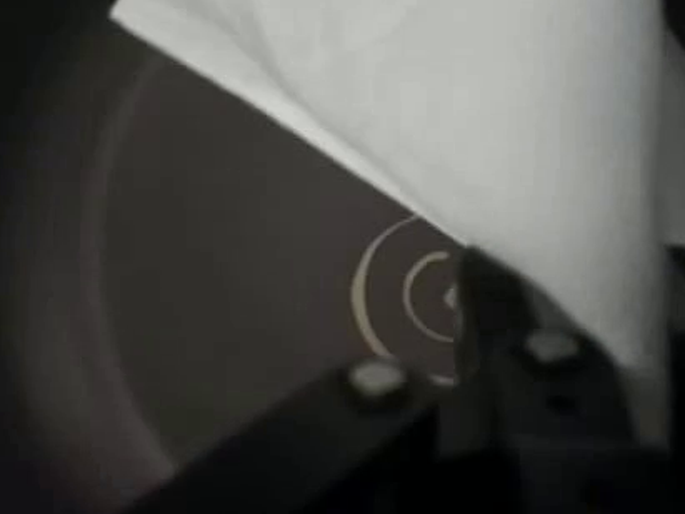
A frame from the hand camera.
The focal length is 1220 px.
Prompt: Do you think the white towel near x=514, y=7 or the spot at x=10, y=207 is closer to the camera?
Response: Looks like the white towel near x=514, y=7.

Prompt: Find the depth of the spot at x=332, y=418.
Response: About 116 mm.

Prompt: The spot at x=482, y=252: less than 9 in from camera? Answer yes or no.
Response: Yes

